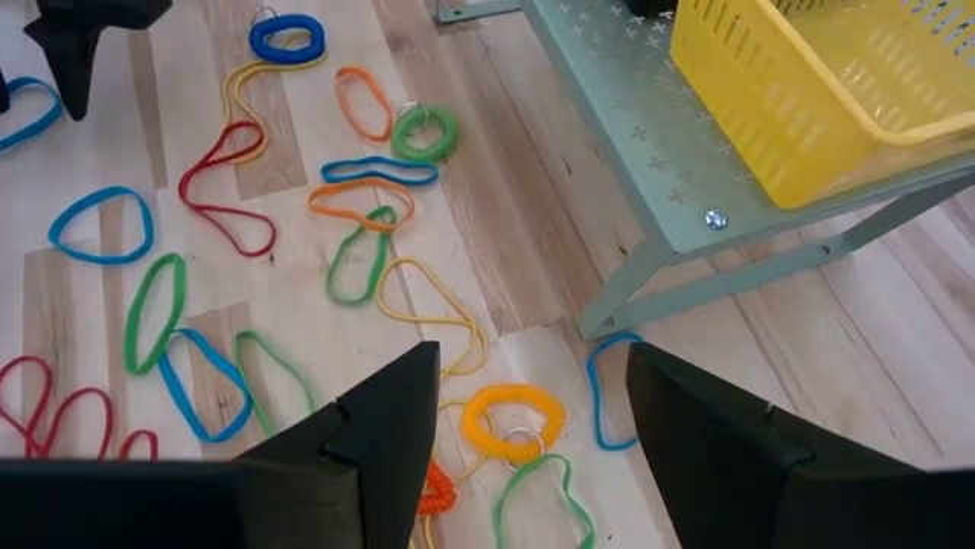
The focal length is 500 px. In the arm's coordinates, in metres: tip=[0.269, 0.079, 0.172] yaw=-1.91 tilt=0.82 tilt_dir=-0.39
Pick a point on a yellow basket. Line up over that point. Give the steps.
Yellow basket: at (831, 78)
Spot straight below the gripper: (492, 458)
Error right in the image ≈ 0.088 m
Error up in the image ≈ 0.083 m
Image right, in the arm's axes = (cos(yaw), sin(yaw)) = (cos(-1.91), sin(-1.91)) = (-0.333, -0.943)
Image up, in the arm's axes = (-sin(yaw), cos(yaw)) = (0.943, -0.333)
Move = error right × image right + error up × image up = 0.088 × (-0.333, -0.943) + 0.083 × (0.943, -0.333) = (0.049, -0.111) m
Target = tip + move = (0.269, 0.079) + (0.049, -0.111) = (0.318, -0.032) m
Distance to move = √(0.049² + (-0.111)²) = 0.121 m
Already lined up (within 0.02 m)? 0.121 ≥ 0.02, so no
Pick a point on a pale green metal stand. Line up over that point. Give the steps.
Pale green metal stand: at (703, 206)
Spot straight below the gripper: (492, 458)
Error right in the image ≈ 0.075 m
Error up in the image ≈ 0.077 m
Image right, in the arm's axes = (cos(yaw), sin(yaw)) = (cos(-1.91), sin(-1.91)) = (-0.333, -0.943)
Image up, in the arm's axes = (-sin(yaw), cos(yaw)) = (0.943, -0.333)
Move = error right × image right + error up × image up = 0.075 × (-0.333, -0.943) + 0.077 × (0.943, -0.333) = (0.048, -0.096) m
Target = tip + move = (0.269, 0.079) + (0.048, -0.096) = (0.317, -0.017) m
Distance to move = √(0.048² + (-0.096)²) = 0.107 m
Already lined up (within 0.02 m)? 0.107 ≥ 0.02, so no
